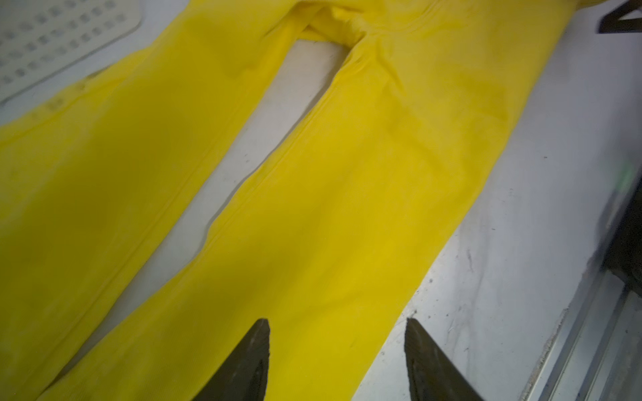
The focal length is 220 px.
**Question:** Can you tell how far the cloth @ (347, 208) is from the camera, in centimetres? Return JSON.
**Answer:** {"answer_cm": 18}

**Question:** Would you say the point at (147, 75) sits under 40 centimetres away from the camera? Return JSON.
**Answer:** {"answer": true}

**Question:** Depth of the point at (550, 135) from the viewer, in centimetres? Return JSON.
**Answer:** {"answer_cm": 23}

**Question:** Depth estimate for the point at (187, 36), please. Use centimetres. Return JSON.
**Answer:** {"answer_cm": 16}

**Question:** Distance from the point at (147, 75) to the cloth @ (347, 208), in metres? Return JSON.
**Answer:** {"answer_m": 0.17}

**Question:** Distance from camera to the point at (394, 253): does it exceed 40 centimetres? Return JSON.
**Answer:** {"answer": false}

